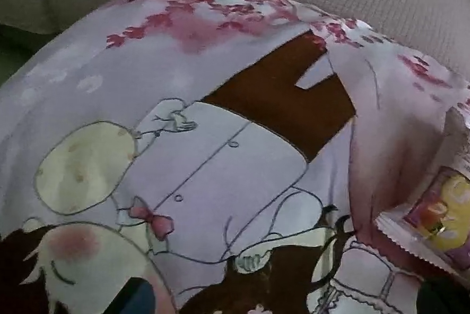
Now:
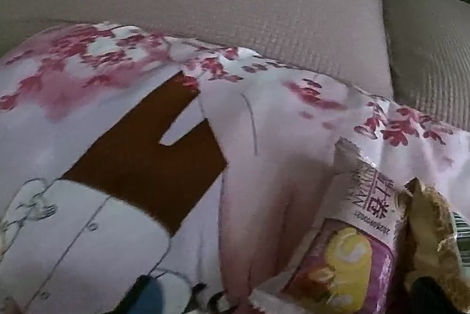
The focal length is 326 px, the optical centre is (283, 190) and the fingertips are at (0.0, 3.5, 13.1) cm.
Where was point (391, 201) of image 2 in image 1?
out of view
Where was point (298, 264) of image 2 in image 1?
[419, 198]
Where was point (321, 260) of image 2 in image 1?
[438, 196]
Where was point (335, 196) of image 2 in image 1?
[448, 150]
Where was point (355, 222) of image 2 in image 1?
[465, 172]
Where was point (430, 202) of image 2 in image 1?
out of view
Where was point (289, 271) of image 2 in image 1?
[409, 203]
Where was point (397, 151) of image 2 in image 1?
out of view
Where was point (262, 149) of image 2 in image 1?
[383, 106]
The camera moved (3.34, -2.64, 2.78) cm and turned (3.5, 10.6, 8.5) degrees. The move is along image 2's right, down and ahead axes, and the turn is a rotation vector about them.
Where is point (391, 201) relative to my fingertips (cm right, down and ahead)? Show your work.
Match in image 1: out of view, so can't triangulate
Depth by eye ≈ 15.9 cm
Right of the camera ≈ 5.5 cm
Down from the camera ≈ 0.6 cm
Offset = (right, down, depth) - fingertips = (5.5, 0.6, 15.9) - (0.0, 3.5, 13.1) = (5.5, -2.9, 2.8) cm
If I closed now, would that point be between the fingertips? no
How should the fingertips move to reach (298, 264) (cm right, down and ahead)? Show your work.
Match in image 1: (419, 198)
Lens distortion: small
Without the rotation = (419, 198) rotated by (-3.5, -10.6, -8.5) degrees = (354, 202)
Shift in y = 202 - 264 = -62 px
Pixels from centre = 202 - 190 = 12 px
Depth = (focal length * move down - pixels from centre * move ahead) / shift = (326 * (-2.64) - 12 * 2.78) / (-62) = (-860.64 - 33.36) / (-62) = -894 / (-62) = 14.4 cm
Right of the camera = (x - centre x) * depth / focal length = (298 - 283) * 14.4 / 326 = 0.7 cm
Down from the camera = (y - centre y) * depth / focal length = (264 - 190) * 14.4 / 326 = 3.3 cm
Offset = (right, down, depth) - fingertips = (0.7, 3.3, 14.4) - (0.0, 3.5, 13.1) = (0.7, -0.2, 1.3) cm
If I closed now, would that point be between the fingertips? maybe
